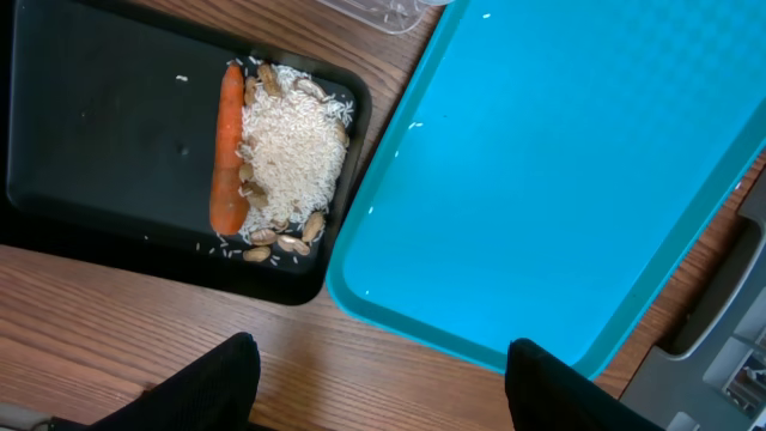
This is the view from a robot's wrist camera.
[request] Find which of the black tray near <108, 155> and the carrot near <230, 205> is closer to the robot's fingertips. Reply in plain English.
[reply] The jaws are nearer to one of the black tray near <108, 155> and the carrot near <230, 205>, namely the carrot.
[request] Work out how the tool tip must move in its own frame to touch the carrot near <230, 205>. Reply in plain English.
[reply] The TCP reaches the carrot near <230, 205> after a tool-frame translation of 11.6 cm to the left, 5.0 cm down and 19.7 cm forward.
